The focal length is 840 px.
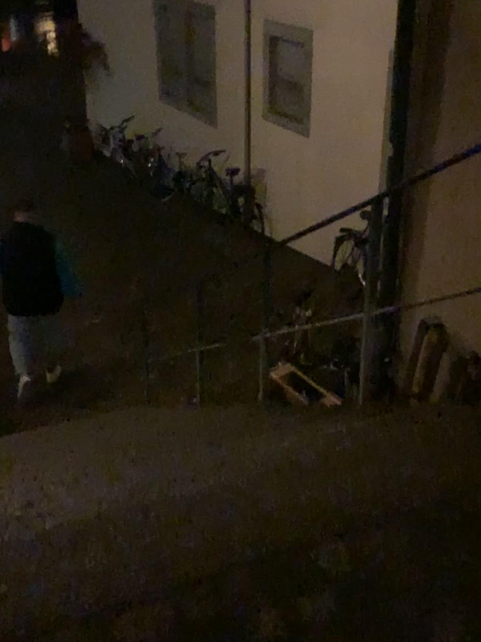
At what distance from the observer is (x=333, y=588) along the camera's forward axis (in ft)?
5.73

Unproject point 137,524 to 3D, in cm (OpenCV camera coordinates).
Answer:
(-23, 46, 193)

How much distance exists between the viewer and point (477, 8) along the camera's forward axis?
418 cm

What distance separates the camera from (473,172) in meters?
4.46

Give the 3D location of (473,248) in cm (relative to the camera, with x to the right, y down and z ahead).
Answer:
(128, -40, 460)

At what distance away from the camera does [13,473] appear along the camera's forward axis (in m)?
3.71

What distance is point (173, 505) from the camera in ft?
6.55

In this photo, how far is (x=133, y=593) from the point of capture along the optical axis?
1745 mm

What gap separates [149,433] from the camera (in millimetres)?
3718

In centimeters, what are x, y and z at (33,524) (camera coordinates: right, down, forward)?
(-48, 47, 197)

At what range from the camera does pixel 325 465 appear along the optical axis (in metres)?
2.26

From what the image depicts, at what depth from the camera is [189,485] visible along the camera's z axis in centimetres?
215
